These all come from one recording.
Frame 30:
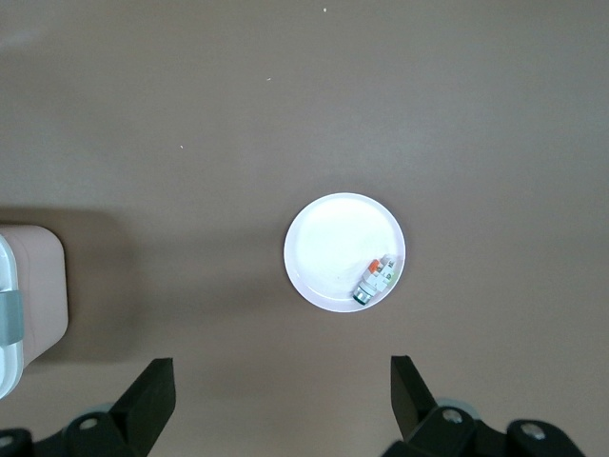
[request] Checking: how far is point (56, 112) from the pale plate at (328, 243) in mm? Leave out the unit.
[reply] 466
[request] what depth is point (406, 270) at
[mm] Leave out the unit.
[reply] 580
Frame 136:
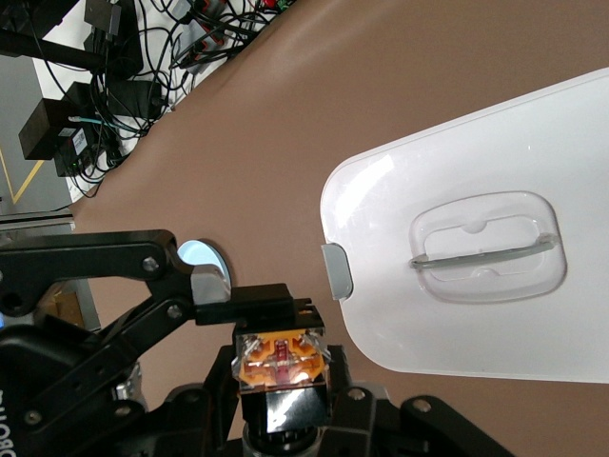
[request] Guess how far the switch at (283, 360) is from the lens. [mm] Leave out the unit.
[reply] 131
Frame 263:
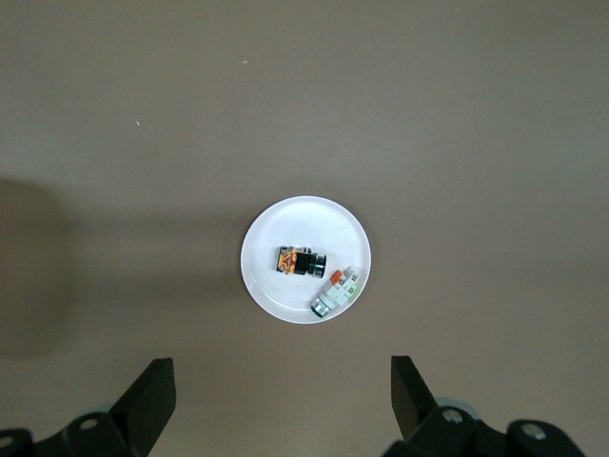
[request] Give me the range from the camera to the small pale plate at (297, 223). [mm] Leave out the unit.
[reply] 526
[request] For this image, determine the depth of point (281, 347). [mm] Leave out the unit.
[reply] 555
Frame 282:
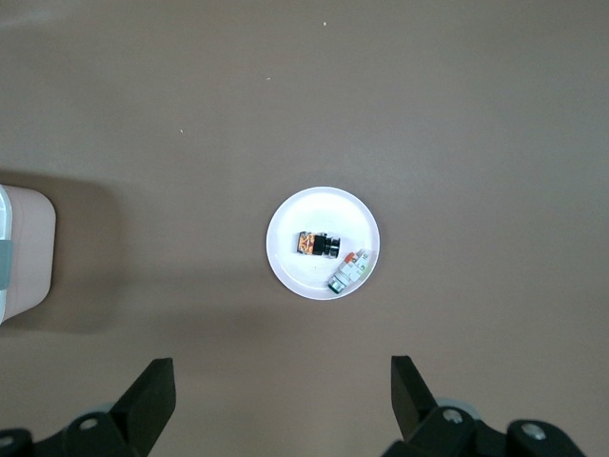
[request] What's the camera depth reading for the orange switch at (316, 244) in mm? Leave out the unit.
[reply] 588
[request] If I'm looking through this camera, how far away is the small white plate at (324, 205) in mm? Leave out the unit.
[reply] 610
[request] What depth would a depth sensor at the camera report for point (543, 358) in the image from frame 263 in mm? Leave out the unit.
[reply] 585
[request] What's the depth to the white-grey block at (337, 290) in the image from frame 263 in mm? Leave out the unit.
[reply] 510
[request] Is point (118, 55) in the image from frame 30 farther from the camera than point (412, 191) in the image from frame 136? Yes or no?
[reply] Yes
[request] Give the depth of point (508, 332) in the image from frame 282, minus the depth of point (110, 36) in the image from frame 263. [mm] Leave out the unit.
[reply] 145
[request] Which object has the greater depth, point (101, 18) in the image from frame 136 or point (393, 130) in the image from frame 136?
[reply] point (101, 18) in the image from frame 136
